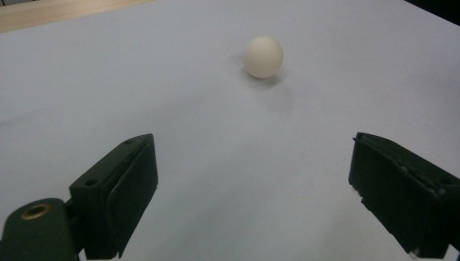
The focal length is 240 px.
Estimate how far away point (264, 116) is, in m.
0.212
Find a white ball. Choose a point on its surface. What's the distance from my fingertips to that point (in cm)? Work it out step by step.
Where the fingertips would meet: at (251, 144), depth ~ 11.2 cm
White ball: at (264, 51), depth ~ 21.5 cm
Forward = object depth - fingertip depth = 21.5 - 11.2 = 10.3 cm
Right of the fingertips ~ 2.1 cm
Down from the fingertips ~ -7.8 cm
Distance = sqrt(forward**2 + right**2 + down**2) = sqrt(10.3**2 + 2.1**2 + (-7.8)**2) = 13.1 cm
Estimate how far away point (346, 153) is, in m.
0.199
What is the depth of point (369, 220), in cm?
16.6
